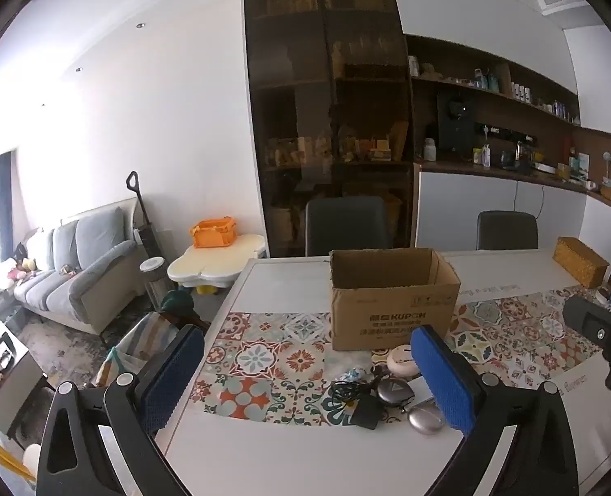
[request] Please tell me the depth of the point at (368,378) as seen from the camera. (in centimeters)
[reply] approximately 39.9 cm
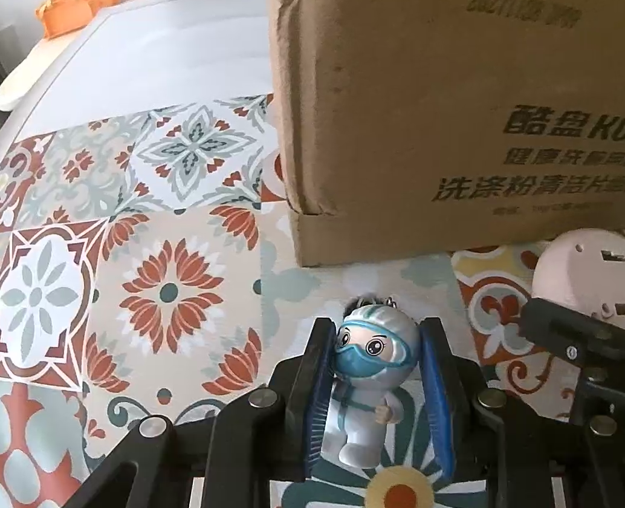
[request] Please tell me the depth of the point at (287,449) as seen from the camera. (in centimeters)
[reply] approximately 7.3 cm
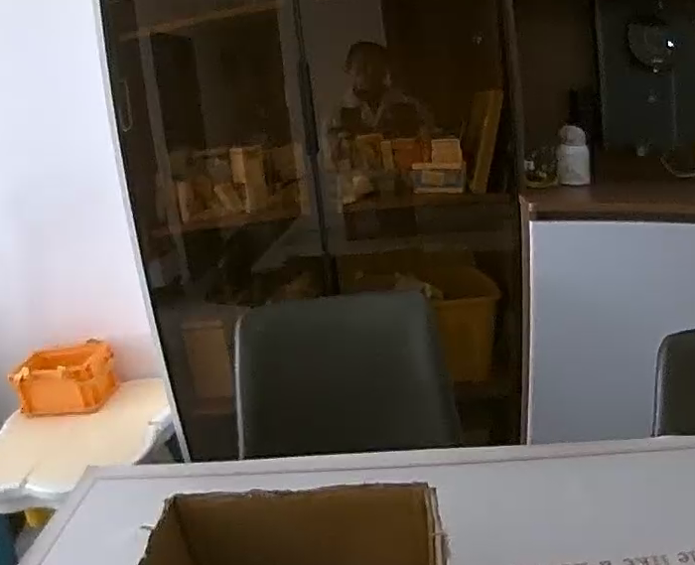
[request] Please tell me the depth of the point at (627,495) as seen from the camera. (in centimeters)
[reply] approximately 66.1 cm
